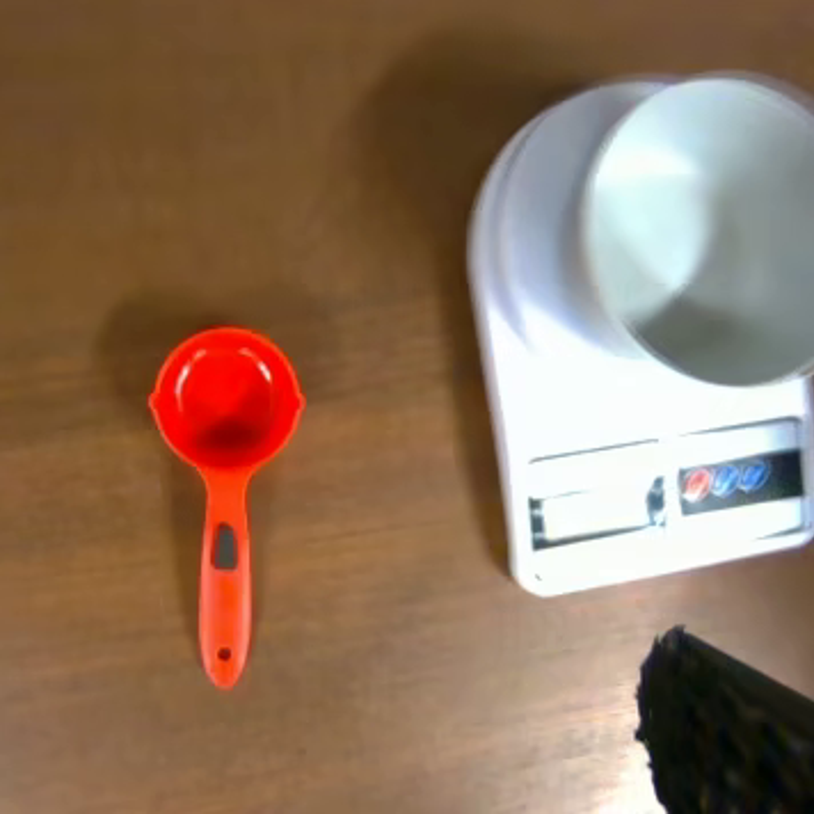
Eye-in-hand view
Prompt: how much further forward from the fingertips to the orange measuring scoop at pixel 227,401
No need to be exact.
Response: 9 inches

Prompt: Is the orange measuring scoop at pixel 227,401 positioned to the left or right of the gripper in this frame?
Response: Left

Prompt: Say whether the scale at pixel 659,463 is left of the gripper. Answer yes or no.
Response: No

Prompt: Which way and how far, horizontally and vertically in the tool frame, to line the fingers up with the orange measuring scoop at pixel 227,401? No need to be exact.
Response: 1 inch to the left, 3 inches down

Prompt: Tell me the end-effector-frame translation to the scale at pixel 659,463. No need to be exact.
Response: 6 inches right, 4 inches down, 9 inches forward

